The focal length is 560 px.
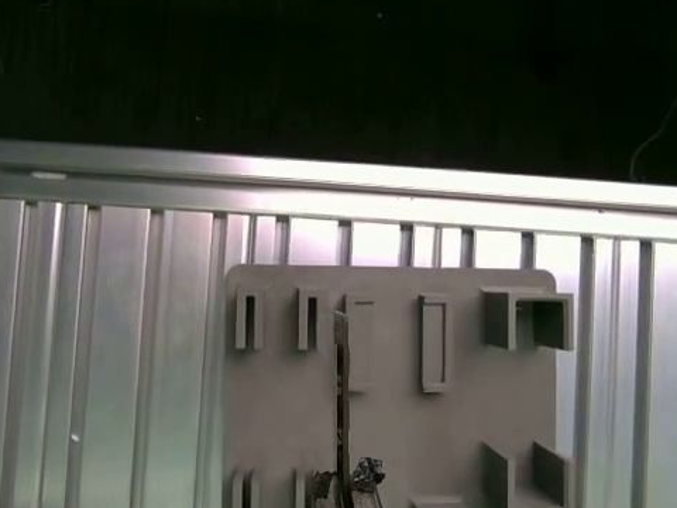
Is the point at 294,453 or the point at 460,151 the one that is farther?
the point at 460,151

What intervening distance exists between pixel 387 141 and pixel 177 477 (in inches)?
36.16

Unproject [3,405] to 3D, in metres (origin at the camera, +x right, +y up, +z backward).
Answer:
(-0.206, -0.093, -0.329)

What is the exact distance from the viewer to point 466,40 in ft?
3.90

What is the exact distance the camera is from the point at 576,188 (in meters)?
0.37

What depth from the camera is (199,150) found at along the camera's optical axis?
1121mm

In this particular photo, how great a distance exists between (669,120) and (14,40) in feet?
4.51

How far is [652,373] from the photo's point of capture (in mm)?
371

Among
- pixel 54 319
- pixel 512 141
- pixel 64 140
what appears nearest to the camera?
pixel 54 319

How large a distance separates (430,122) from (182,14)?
0.55 meters

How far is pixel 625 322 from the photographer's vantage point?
372 mm

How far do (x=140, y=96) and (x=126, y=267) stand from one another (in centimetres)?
87.8

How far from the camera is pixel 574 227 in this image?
0.37 meters

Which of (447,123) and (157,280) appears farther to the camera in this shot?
(447,123)

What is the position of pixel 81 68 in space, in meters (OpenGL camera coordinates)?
(-0.521, 0.375, -1.101)

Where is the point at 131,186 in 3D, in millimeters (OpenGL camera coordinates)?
(-130, 42, -345)

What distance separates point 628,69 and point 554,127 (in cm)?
21.2

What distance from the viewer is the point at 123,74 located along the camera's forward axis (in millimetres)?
1110

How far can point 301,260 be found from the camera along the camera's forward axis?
13.87 inches

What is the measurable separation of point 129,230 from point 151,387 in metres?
0.10

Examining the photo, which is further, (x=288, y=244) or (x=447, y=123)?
(x=447, y=123)

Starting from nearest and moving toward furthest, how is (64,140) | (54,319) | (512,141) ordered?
(54,319) < (64,140) < (512,141)

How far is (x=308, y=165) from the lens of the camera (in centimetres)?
35.6
